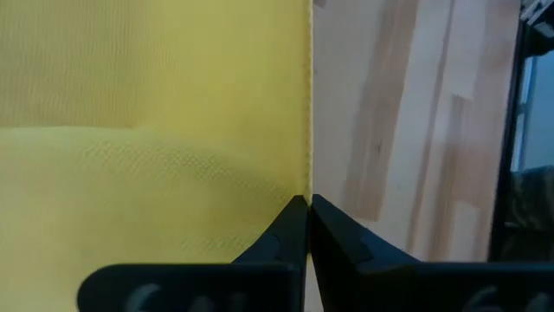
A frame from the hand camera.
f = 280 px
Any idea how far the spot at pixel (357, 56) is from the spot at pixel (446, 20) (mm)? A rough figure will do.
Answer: 112 millimeters
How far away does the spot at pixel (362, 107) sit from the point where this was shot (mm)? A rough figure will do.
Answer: 222 millimeters from the camera.
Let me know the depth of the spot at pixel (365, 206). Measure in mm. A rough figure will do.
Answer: I'd say 222 millimeters.
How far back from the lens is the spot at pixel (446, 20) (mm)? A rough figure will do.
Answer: 258 millimeters from the camera.
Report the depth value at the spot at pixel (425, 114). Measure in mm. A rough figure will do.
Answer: I'd say 247 millimeters.
